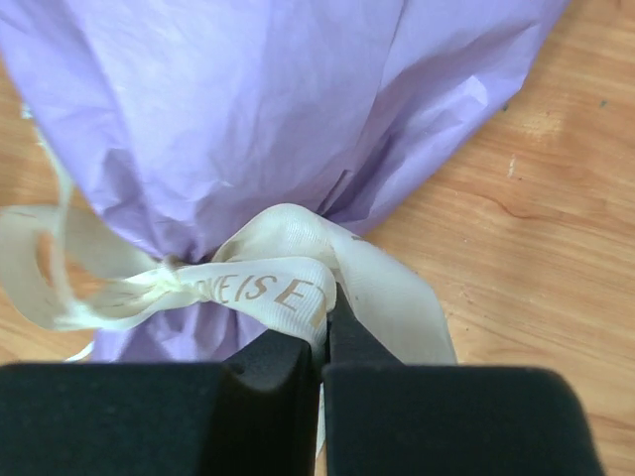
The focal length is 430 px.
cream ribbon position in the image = (x=264, y=283)
